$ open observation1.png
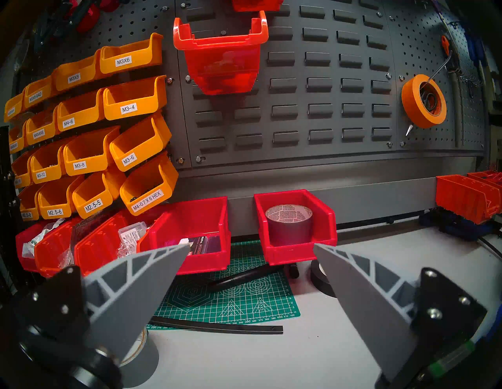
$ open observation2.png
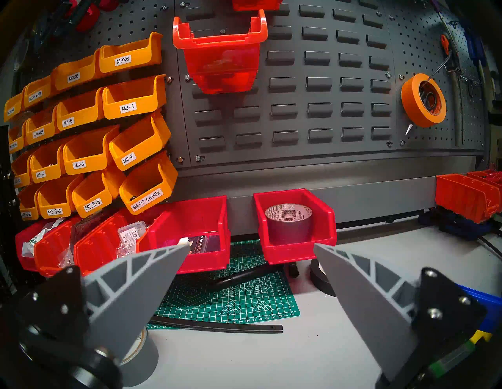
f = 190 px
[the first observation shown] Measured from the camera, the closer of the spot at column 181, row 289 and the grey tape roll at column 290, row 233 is the grey tape roll at column 290, row 233.
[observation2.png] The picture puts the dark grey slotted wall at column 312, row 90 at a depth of 354 mm.
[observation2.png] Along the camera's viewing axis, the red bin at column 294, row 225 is 294 mm out.
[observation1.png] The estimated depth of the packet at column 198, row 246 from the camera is 306 mm.
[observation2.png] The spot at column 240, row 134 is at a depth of 368 mm.
